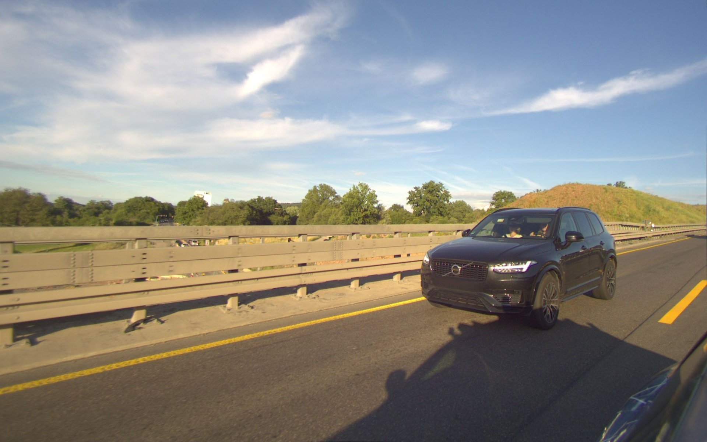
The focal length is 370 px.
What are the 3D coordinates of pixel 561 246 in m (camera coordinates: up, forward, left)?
(-0.43, 5.56, -3.24)

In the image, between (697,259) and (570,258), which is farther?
(697,259)

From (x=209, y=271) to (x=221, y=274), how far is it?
0.18 meters

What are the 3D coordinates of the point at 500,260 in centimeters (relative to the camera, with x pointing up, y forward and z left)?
(-59, 512, -213)

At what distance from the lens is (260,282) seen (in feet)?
172

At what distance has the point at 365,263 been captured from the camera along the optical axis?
7461 millimetres

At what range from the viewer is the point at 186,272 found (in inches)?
203

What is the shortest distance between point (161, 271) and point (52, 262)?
243 feet

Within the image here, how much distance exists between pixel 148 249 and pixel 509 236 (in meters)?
5.65

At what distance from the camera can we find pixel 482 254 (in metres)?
5.33

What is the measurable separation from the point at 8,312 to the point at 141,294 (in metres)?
12.6

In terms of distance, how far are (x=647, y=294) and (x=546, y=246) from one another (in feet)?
12.3

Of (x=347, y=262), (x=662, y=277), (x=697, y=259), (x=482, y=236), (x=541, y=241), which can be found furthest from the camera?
(x=697, y=259)

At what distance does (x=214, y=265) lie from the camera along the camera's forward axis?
17.8 ft

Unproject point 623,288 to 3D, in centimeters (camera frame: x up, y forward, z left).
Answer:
(-150, 786, -591)

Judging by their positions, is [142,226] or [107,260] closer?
[142,226]

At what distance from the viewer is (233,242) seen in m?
5.78

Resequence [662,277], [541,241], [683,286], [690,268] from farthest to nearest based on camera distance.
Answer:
[690,268], [662,277], [683,286], [541,241]

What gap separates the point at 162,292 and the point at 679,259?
49.1 meters

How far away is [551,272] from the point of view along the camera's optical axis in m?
5.10

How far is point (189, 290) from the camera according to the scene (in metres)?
38.5

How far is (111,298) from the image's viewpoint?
147ft

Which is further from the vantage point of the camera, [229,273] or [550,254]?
[229,273]
